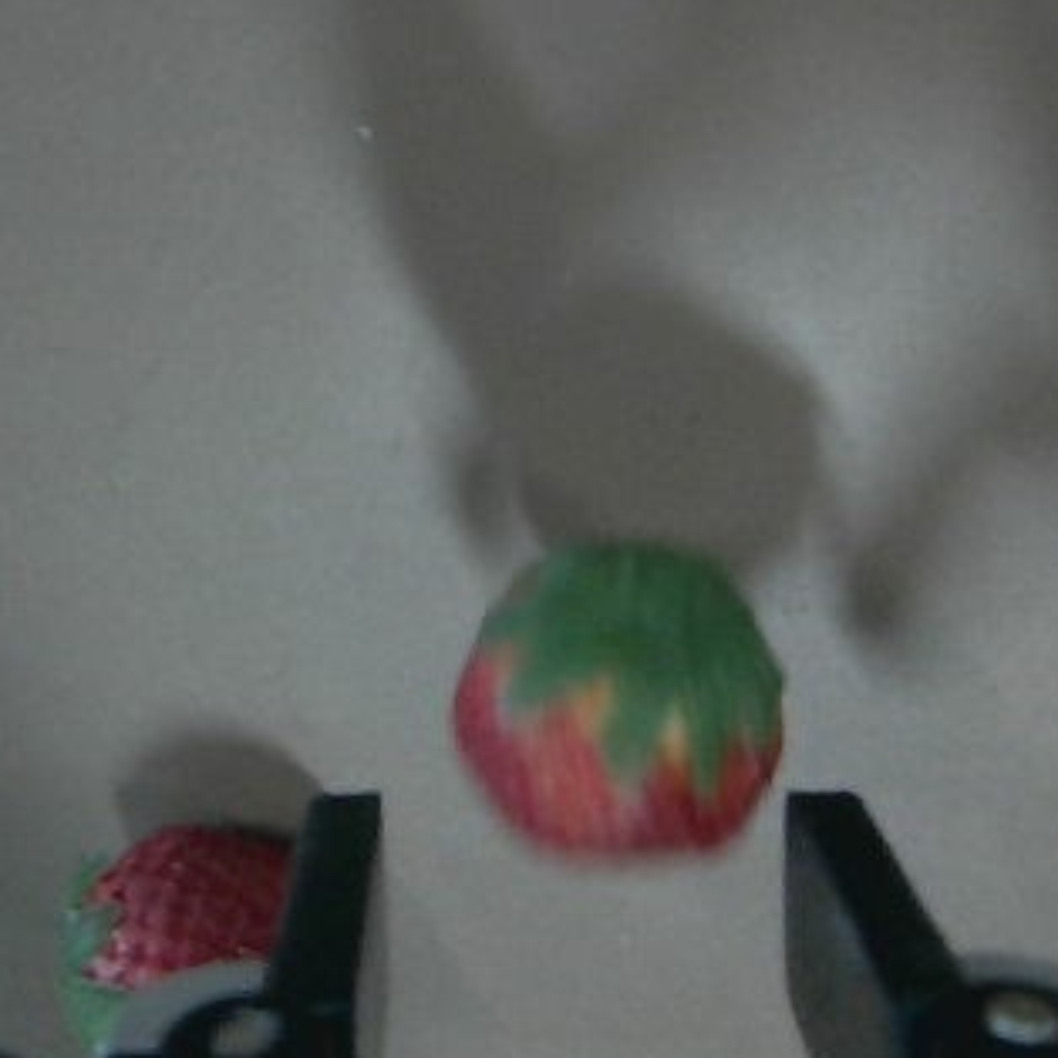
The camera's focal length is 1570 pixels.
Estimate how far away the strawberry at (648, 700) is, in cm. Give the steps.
Actual size ≈ 3.2 cm
Opposite edges: (456, 700), (780, 700)
Size in pixels = 780 − 456 = 324 px
Distance from the camera = focal length × actual size ÷ size in pixels = 1570 × 3.2 ÷ 324 = 15.5 cm
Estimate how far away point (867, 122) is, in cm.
14.4
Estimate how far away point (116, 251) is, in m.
0.169
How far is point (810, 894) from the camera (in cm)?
14.6
